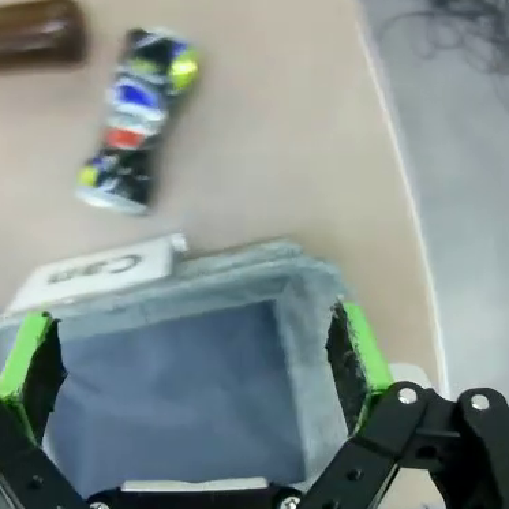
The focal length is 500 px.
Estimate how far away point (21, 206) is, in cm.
39.1
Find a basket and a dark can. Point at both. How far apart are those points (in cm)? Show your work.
Basket: at (315, 318), depth ≈ 33.7 cm
Dark can: at (141, 120), depth ≈ 34.1 cm
Offset across the image ≈ 18.5 cm
Depth offset = 34.1 − 33.7 = 0.4 cm
Straight-line distance = √(offset across the image² + depth offset²) = √(18.5² + 0.4²) = 18.5 cm
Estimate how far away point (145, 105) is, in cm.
34.1
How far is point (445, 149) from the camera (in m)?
1.179
